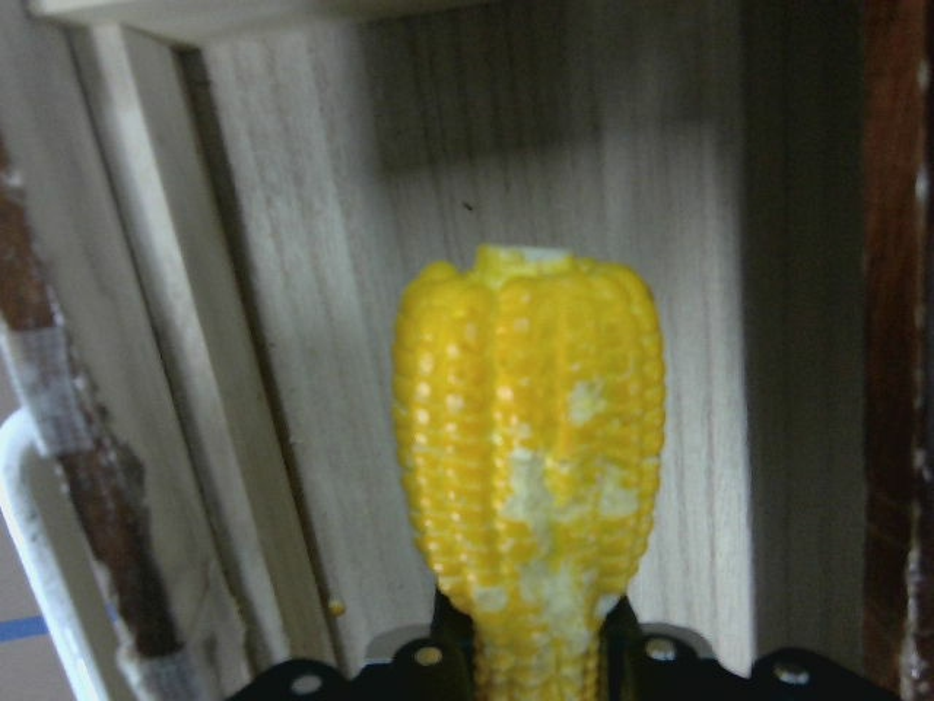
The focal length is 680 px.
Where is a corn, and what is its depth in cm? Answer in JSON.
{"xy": [530, 387], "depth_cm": 10.8}
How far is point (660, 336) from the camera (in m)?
0.121
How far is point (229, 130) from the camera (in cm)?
17.6
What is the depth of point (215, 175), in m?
0.180
